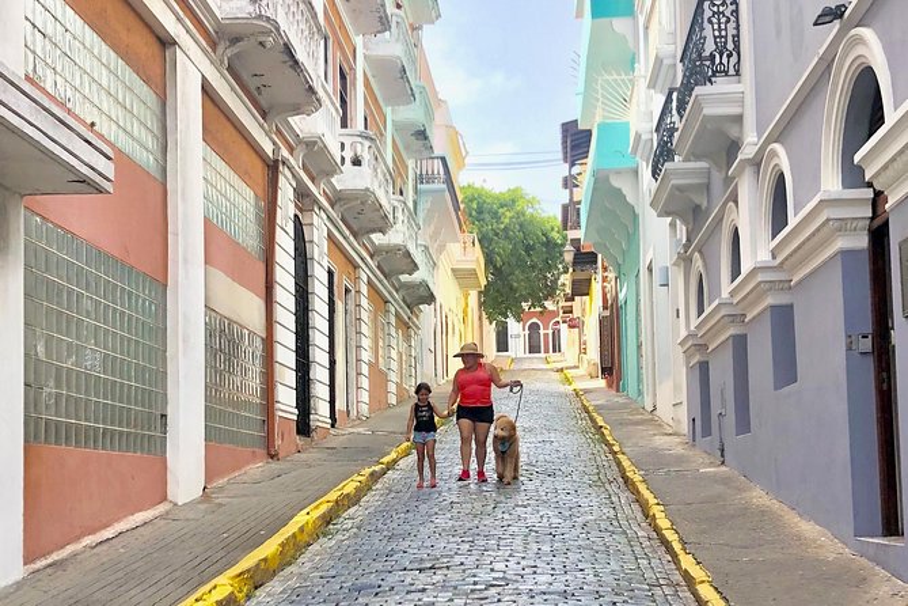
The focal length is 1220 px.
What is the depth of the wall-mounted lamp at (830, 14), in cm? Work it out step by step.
Endpoints: (812, 25), (848, 4)
Actual span ~ 26.5 cm
Span in the image = sqrt((848 - 812)**2 + (25 - 4)**2) = 42 px
Depth = focal length * actual span / span in the image = 1220 * 26.5 / 42 = 769.8 cm
